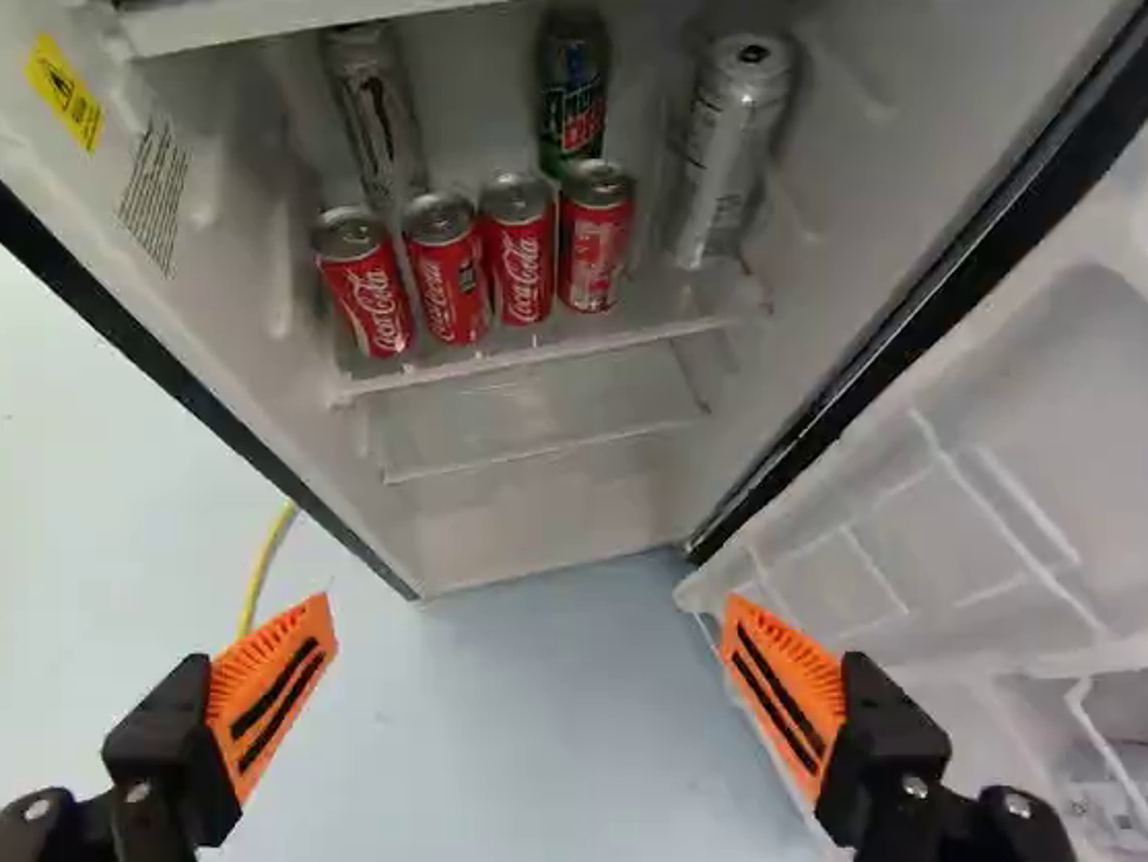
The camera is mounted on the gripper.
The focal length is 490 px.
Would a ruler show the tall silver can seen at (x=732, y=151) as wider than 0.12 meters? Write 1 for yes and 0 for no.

0

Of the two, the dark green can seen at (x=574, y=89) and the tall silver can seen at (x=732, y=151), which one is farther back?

the dark green can

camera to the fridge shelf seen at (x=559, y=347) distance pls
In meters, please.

roughly 0.43 meters

